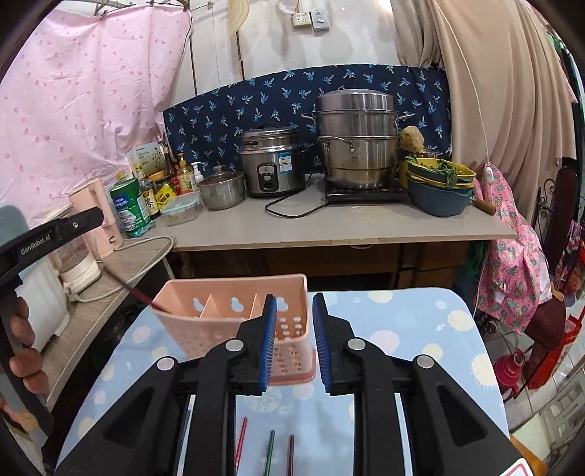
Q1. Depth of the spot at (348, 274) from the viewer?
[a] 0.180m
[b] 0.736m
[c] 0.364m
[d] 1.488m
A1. b

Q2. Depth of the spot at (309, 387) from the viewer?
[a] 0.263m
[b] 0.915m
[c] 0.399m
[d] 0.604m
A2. a

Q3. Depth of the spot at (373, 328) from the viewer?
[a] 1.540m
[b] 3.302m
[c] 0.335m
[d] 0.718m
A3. c

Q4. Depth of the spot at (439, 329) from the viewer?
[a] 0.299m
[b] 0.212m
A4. a

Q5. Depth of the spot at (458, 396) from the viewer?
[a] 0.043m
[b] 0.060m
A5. a

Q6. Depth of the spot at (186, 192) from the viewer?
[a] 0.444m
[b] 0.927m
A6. b

